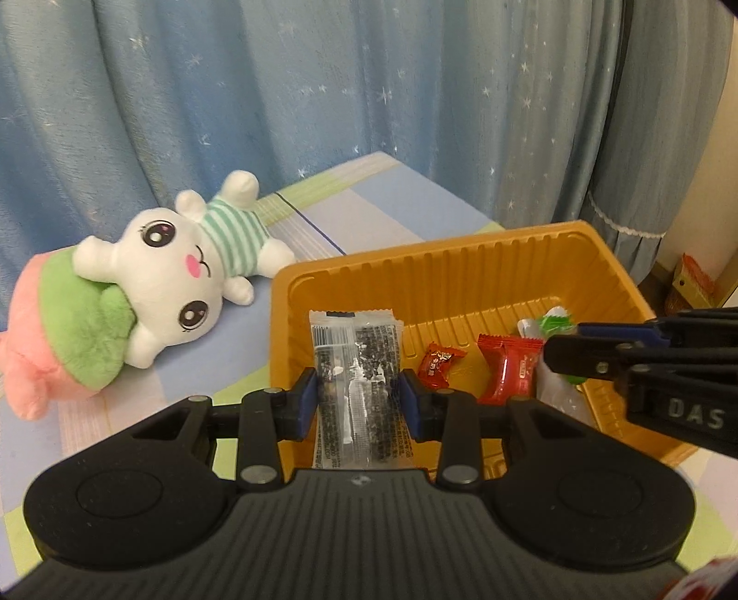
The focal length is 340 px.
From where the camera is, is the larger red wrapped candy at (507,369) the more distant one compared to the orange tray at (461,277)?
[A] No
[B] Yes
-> [A]
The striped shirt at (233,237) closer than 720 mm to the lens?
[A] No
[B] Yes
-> [B]
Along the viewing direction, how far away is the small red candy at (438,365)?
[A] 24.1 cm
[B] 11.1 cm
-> [A]
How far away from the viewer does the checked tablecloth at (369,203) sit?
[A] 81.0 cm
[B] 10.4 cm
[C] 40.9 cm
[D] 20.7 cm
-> [C]
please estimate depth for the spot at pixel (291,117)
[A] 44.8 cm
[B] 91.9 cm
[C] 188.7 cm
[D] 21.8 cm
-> [A]
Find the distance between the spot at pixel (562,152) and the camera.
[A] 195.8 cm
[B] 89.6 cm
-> [B]
